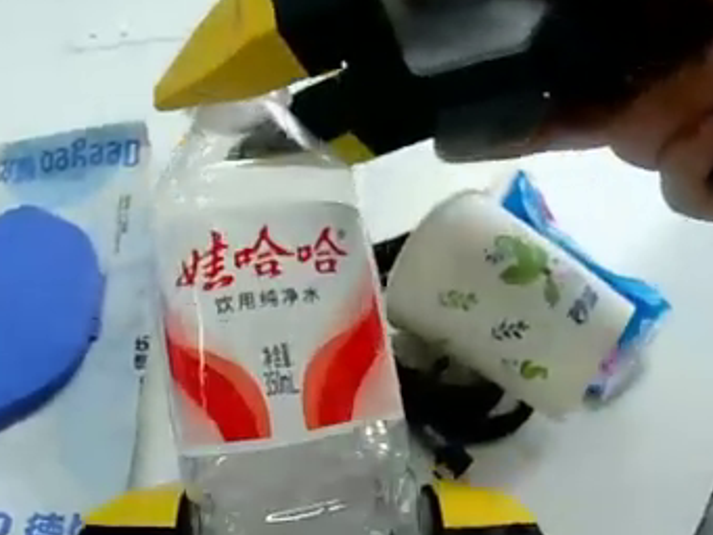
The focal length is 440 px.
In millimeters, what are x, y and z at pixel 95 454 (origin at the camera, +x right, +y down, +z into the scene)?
(-86, 62, 119)

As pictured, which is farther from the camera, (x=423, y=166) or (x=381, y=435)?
(x=423, y=166)

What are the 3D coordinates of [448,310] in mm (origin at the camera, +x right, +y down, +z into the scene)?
(31, 14, 146)

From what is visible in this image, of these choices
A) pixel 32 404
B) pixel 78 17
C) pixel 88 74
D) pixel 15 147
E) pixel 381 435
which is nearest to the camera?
pixel 381 435

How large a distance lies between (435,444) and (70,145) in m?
0.223

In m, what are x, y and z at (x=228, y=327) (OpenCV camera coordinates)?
(-0.028, 0.013, 0.093)

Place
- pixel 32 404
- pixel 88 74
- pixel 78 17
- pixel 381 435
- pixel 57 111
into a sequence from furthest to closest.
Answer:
pixel 78 17, pixel 88 74, pixel 57 111, pixel 32 404, pixel 381 435

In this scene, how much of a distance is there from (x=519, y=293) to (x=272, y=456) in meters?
0.094

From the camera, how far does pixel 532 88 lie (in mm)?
87

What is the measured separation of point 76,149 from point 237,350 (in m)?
0.174

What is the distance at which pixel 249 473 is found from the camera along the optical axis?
8.7 cm

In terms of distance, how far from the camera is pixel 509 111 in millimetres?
99

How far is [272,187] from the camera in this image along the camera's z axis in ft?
0.339

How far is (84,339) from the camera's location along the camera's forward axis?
0.139 m

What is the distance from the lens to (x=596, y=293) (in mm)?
140

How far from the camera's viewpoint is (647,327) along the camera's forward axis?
0.211 metres

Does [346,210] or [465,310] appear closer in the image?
[346,210]

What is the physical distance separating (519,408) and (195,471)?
0.457ft

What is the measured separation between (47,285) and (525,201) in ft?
0.841

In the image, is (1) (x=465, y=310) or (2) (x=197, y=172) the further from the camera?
(1) (x=465, y=310)

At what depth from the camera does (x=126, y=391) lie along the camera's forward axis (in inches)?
5.45

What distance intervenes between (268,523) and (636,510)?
0.191 m

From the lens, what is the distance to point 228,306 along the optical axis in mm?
94
